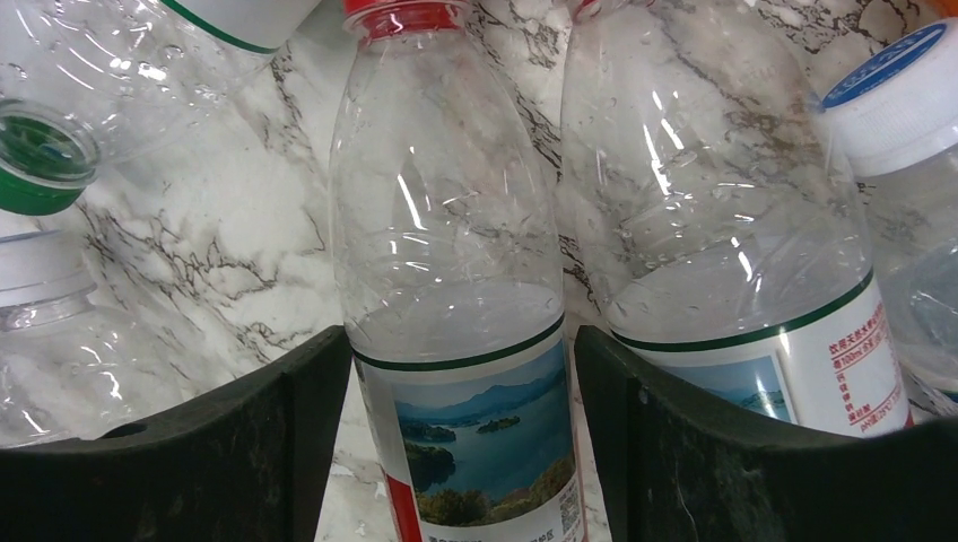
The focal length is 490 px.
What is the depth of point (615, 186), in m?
0.157
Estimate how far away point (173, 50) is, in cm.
17.3
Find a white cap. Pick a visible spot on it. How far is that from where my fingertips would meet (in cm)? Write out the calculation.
Where the fingertips would meet: pixel (460, 334), depth ≈ 14.9 cm
White cap: pixel (44, 273), depth ≈ 16.7 cm
Forward = object depth - fingertip depth = 16.7 - 14.9 = 1.8 cm
Right of the fingertips ≈ -14.4 cm
Down from the fingertips ≈ -1.9 cm
Total distance = √(forward² + right² + down²) = √(1.8² + (-14.4)² + (-1.9)²) = 14.6 cm
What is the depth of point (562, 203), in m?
0.162
